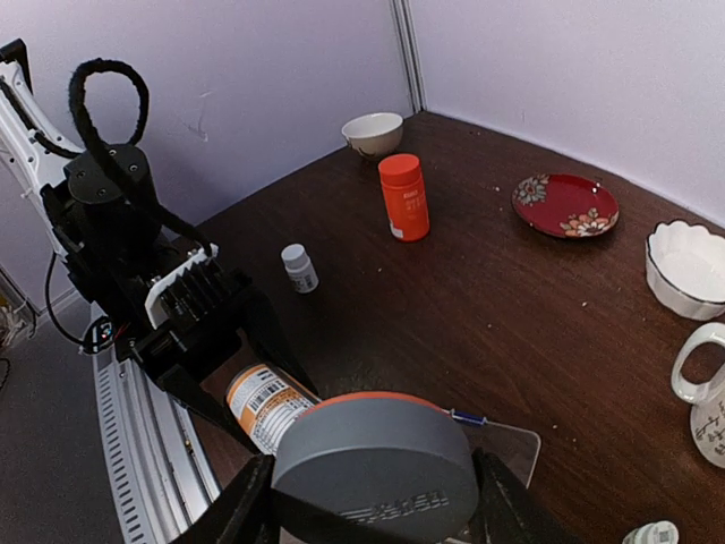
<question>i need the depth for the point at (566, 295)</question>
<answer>393mm or so.</answer>
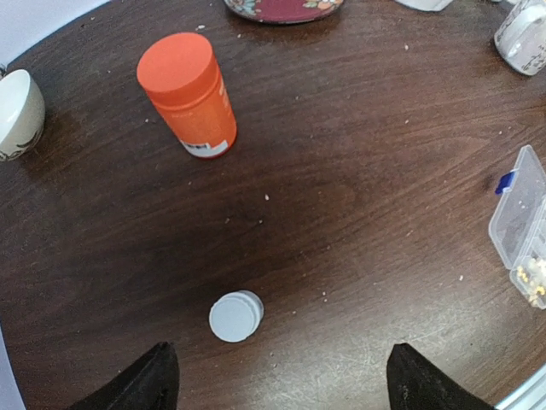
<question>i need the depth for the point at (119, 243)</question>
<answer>239mm or so.</answer>
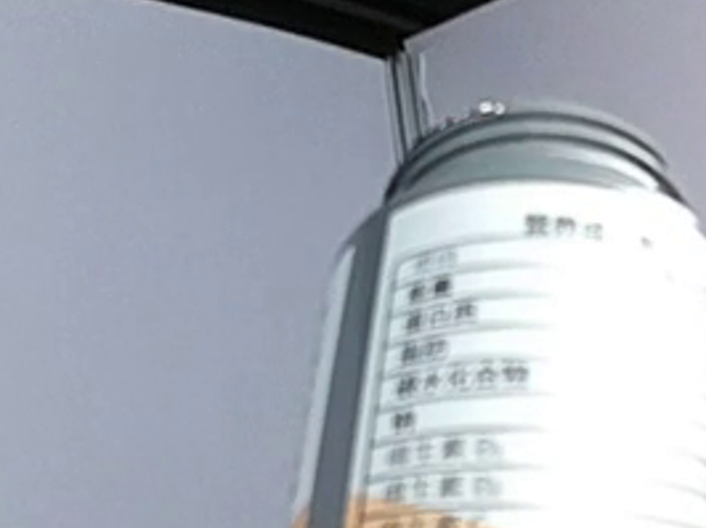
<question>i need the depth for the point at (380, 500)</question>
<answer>73mm or so.</answer>
